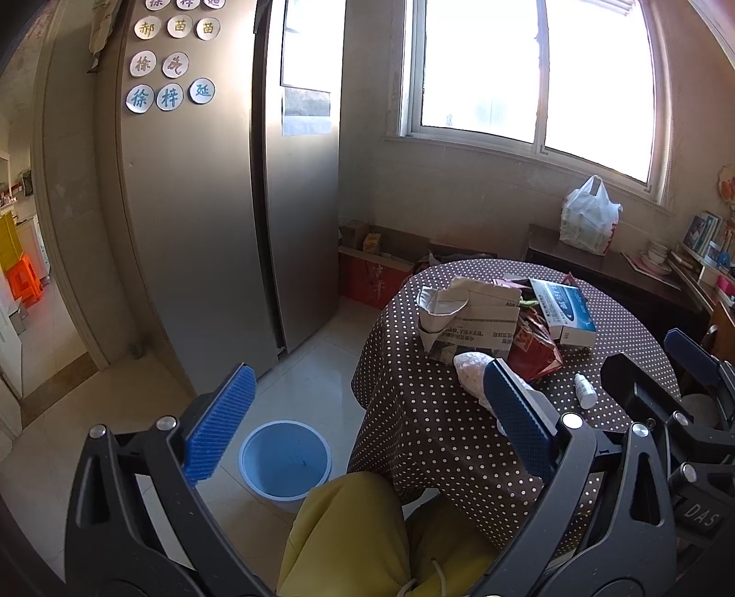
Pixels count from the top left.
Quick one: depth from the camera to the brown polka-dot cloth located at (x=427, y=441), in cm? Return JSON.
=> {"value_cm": 25.4}
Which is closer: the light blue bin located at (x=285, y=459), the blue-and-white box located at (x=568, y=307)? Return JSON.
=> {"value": "blue-and-white box"}
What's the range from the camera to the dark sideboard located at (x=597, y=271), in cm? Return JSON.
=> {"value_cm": 76.1}
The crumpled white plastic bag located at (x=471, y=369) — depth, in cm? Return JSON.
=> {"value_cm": 26.7}
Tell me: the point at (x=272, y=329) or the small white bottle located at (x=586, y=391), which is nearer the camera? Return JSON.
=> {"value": "small white bottle located at (x=586, y=391)"}
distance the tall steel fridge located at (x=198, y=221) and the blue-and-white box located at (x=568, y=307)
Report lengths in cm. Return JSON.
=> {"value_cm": 85.7}
